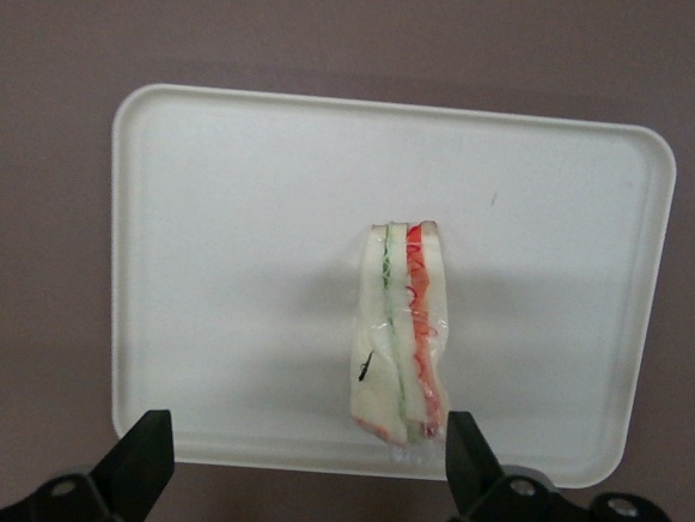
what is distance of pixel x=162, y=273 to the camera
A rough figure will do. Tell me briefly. Looks like 33 cm.
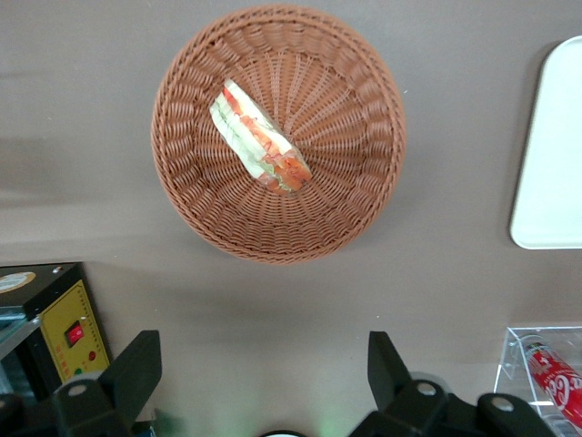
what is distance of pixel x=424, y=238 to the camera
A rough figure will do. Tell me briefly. Looks like 50 cm.
